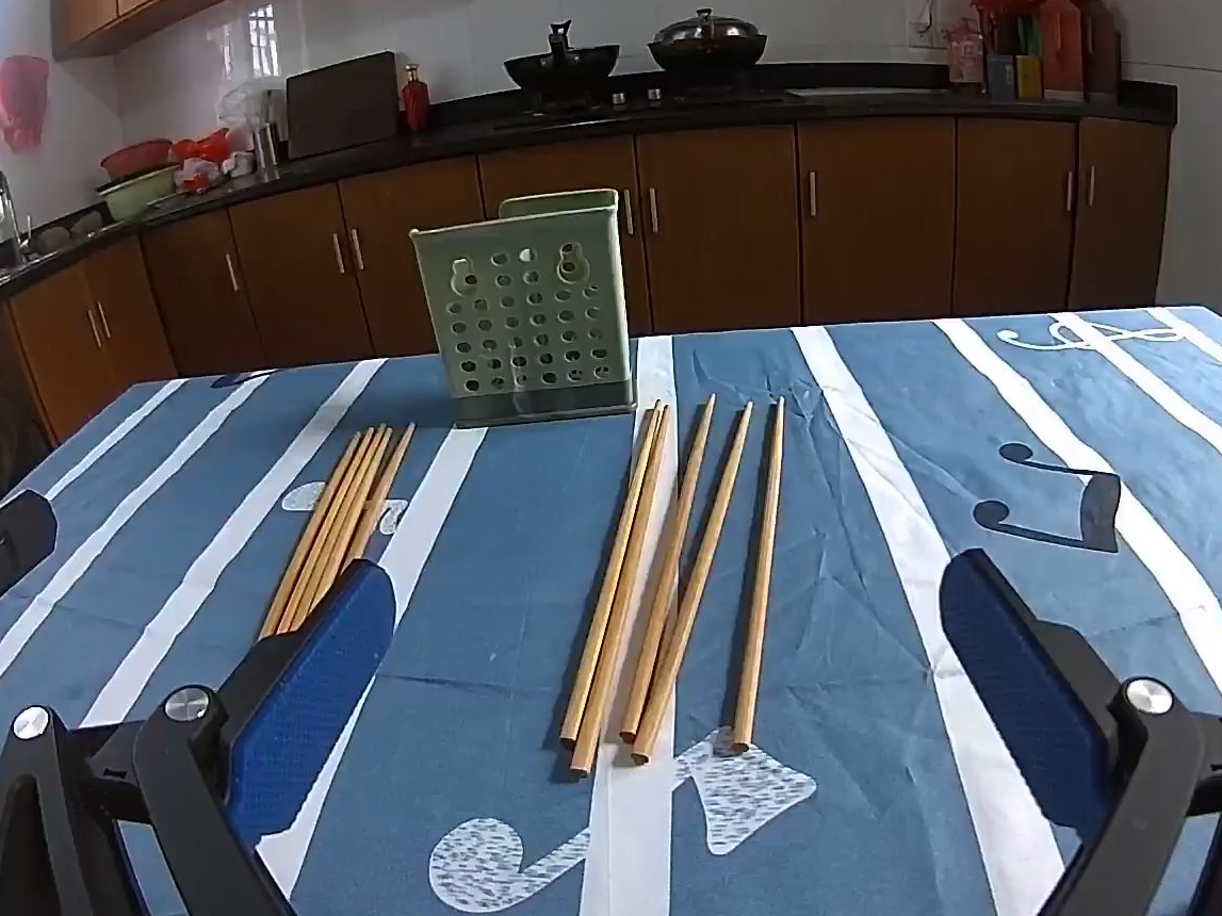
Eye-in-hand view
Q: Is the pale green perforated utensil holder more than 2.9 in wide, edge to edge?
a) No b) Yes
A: b)
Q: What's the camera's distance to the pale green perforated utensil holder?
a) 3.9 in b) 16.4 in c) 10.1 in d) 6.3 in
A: b)
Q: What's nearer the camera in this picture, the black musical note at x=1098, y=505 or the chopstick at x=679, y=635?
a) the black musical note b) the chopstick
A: b)
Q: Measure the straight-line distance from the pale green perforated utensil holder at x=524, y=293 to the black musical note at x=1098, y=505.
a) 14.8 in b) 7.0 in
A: a)
